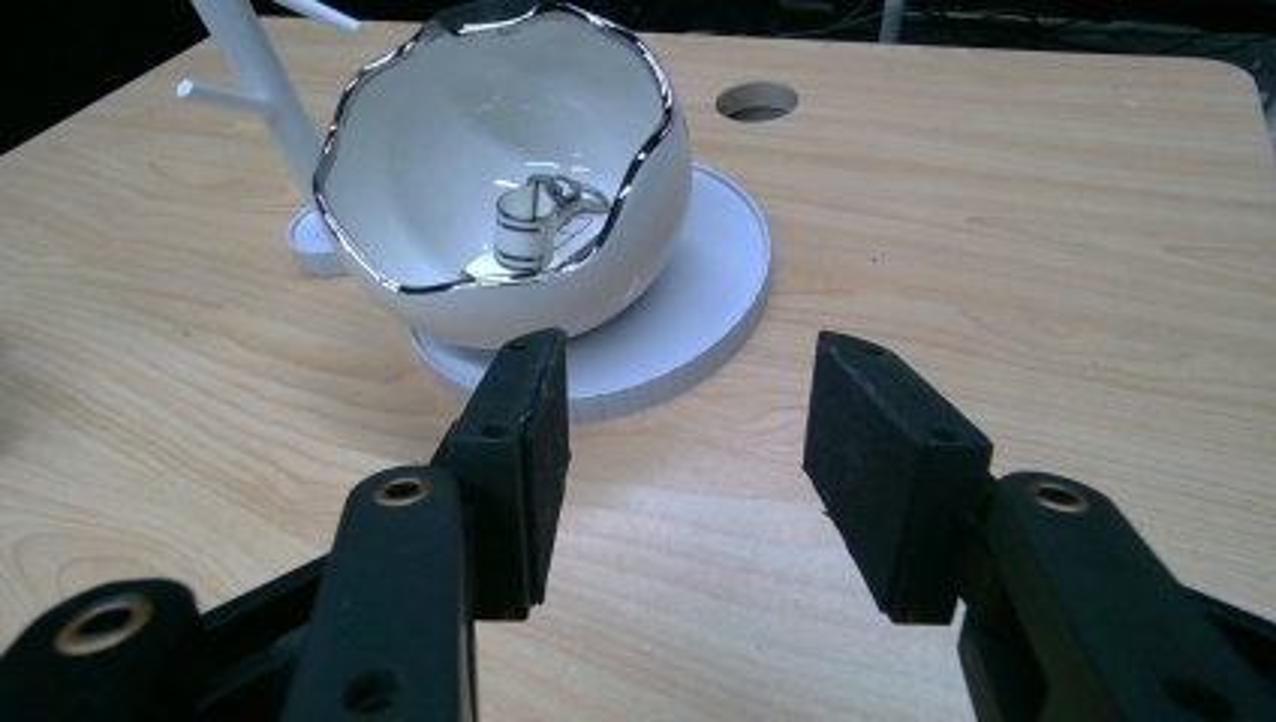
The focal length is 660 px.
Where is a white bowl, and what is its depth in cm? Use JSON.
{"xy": [519, 109], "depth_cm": 28.3}
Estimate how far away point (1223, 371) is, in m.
0.23
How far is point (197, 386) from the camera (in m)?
0.30
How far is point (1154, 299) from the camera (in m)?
0.26
